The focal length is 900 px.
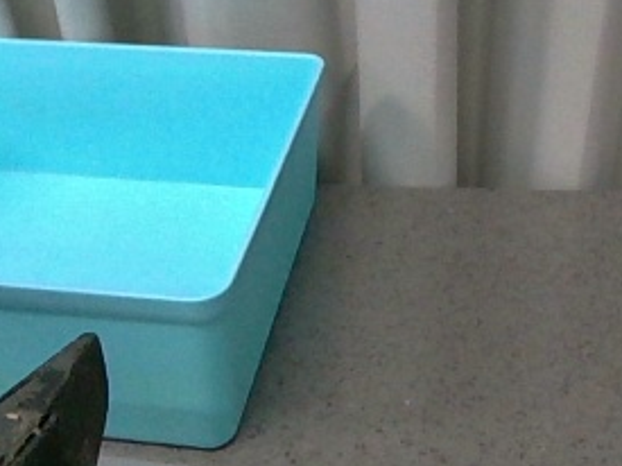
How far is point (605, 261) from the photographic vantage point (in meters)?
0.538

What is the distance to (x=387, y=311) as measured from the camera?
511mm

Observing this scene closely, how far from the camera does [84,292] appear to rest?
0.378 meters

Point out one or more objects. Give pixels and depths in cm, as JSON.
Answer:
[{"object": "box", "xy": [1, 326], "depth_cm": 40.4}]

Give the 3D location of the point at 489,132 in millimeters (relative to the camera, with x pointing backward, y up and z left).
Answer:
(-627, 71, -127)

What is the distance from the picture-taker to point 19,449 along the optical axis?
0.272 ft

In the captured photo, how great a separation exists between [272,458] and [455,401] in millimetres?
94

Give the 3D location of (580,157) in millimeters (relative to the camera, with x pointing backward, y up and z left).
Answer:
(-597, 51, -183)

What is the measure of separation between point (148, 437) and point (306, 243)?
173mm

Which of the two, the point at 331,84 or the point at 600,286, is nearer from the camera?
the point at 600,286

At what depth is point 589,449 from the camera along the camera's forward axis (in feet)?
1.392

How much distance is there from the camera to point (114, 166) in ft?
2.057

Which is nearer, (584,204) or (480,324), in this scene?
(480,324)

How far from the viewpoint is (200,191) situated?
61.7cm

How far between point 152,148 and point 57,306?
0.796 ft

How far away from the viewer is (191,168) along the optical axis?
617 mm

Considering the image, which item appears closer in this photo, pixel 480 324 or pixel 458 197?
pixel 480 324

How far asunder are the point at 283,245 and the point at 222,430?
109 millimetres
